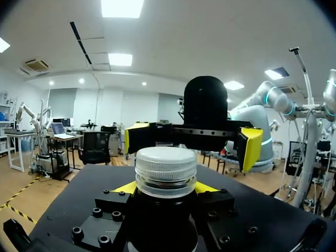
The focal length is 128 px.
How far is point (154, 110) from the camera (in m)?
4.026
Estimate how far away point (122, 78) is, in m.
2.908
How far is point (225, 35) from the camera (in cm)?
128.9
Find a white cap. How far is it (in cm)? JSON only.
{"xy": [166, 169], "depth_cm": 6.8}
